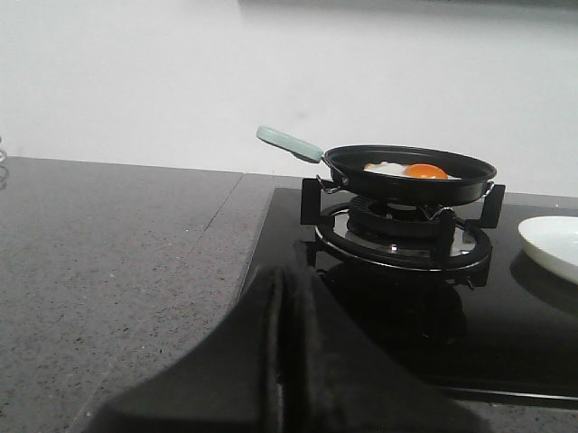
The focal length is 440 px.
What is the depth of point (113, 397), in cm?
23.1
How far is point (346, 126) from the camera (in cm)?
72.6
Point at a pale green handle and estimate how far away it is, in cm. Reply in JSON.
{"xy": [289, 143], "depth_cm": 38.1}
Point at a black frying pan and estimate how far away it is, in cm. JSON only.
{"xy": [406, 188], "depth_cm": 37.3}
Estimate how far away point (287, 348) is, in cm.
10.1
